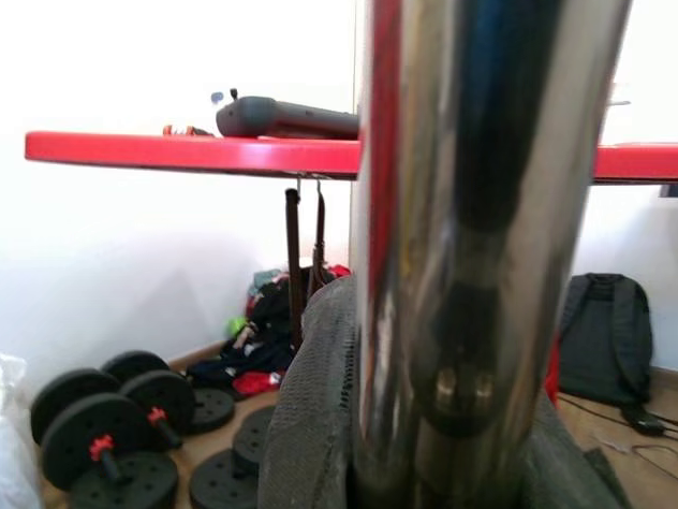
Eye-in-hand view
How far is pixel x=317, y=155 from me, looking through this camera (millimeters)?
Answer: 454
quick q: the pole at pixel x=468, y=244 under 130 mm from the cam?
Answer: yes
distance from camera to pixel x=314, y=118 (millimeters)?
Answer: 488
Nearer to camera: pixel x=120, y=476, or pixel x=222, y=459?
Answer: pixel x=120, y=476
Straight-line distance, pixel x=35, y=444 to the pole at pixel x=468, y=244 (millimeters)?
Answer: 1196
